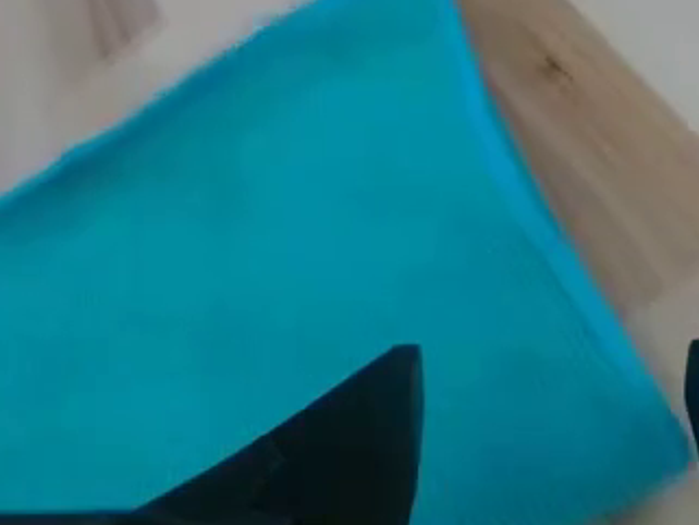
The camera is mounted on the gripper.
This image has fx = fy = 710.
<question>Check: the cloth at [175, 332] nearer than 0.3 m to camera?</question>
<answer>yep</answer>
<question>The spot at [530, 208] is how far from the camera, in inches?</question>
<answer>6 in.</answer>
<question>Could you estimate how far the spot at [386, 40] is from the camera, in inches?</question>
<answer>I'd estimate 7 in.</answer>
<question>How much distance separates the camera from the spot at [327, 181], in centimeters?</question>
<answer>Close to 17 cm.</answer>
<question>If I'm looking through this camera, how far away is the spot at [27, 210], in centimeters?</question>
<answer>I'd estimate 21 cm.</answer>
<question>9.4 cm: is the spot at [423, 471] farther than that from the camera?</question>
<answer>yep</answer>
